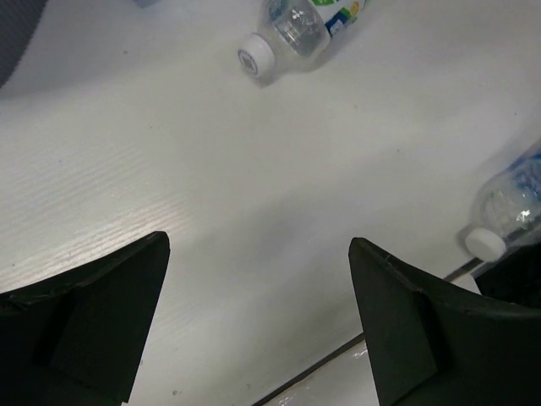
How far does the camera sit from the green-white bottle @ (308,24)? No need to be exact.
27 centimeters

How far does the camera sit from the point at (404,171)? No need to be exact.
34 centimeters

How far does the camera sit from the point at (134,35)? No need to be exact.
29 centimeters

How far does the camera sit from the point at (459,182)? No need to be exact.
35 centimeters

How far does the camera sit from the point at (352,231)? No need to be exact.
32 centimeters

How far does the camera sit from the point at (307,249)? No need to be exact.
31 centimeters

